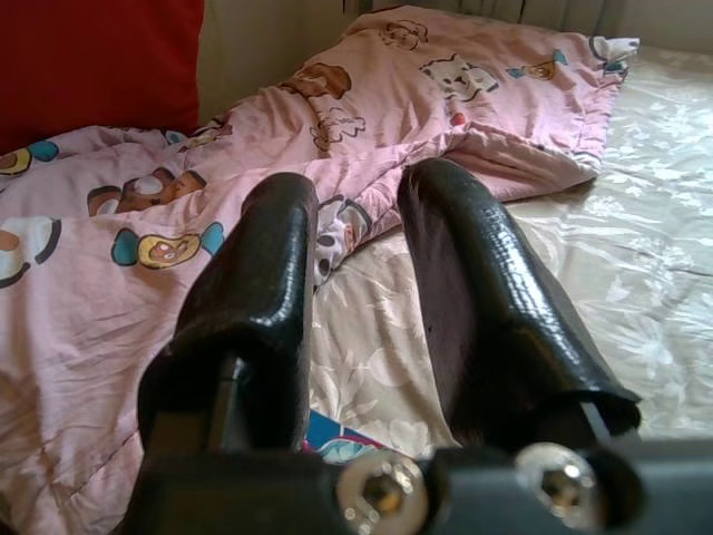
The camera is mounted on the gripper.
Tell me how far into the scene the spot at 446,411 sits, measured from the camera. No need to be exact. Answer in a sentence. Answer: The distance between the lens and the spot at 446,411 is 4 inches.
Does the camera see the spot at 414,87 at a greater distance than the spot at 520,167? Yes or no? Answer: yes
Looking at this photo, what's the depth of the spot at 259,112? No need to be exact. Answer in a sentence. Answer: From where the picture was taken, the spot at 259,112 is about 33 inches away.
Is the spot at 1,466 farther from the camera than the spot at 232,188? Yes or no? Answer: no
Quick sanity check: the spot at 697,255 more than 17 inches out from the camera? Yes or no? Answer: yes
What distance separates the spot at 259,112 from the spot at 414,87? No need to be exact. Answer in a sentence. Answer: Measured in 3D, the distance from the spot at 259,112 to the spot at 414,87 is 12 inches.
